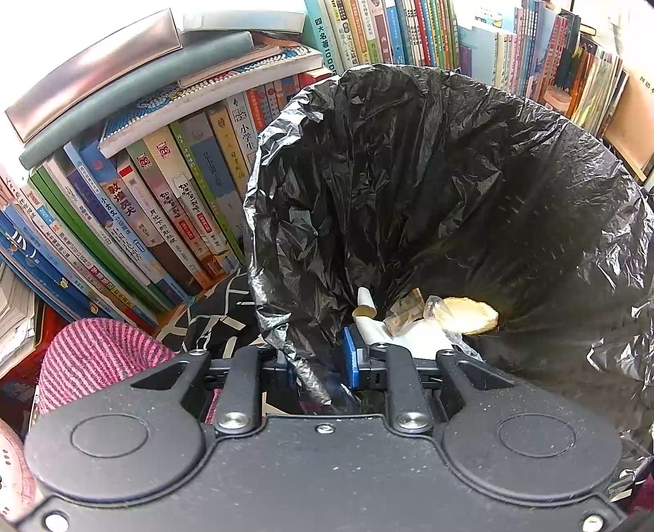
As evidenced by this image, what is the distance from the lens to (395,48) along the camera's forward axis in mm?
286

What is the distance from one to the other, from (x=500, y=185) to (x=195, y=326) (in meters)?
0.361

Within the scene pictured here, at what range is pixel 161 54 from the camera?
0.170 m

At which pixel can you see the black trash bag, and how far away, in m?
(408,184), 0.263 m

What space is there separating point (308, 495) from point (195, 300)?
37.0 centimetres

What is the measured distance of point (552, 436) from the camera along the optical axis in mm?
40

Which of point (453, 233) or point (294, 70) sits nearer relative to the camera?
point (294, 70)

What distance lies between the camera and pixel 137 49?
0.509 ft

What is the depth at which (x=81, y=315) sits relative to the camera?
244mm

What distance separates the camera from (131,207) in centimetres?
23.8

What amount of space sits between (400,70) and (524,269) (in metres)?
0.215

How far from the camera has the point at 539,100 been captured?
41.3 cm

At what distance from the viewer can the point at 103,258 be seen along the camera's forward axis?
250mm

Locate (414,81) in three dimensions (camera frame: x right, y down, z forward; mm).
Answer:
(70, -139, 201)

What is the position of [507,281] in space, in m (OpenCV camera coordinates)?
(0.187, 0.023, 0.273)

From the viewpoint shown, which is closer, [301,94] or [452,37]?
[301,94]

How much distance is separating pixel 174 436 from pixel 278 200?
0.110 m

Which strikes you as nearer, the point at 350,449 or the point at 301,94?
the point at 350,449
